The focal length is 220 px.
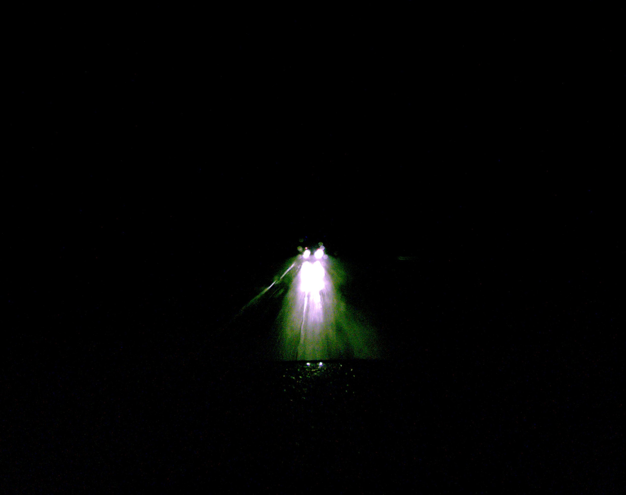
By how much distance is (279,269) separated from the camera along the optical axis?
17.1 meters

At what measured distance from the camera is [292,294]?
818 cm

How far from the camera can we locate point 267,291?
8579 mm

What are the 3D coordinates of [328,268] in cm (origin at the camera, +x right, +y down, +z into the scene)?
(113, 149, 1730)

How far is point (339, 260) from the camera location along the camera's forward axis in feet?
84.8

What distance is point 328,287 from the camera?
9288 millimetres

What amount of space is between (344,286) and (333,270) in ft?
21.4

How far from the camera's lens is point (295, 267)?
18920mm

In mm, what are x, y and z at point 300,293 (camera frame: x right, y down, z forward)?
(-520, 1616, 8212)

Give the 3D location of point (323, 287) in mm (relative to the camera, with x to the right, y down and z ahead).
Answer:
(410, 1586, 9301)

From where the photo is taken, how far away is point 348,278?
11.9 metres

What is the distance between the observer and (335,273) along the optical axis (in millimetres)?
14069

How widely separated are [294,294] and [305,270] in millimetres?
8854

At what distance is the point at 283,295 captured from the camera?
26.1 ft

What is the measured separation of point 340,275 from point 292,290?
451 cm
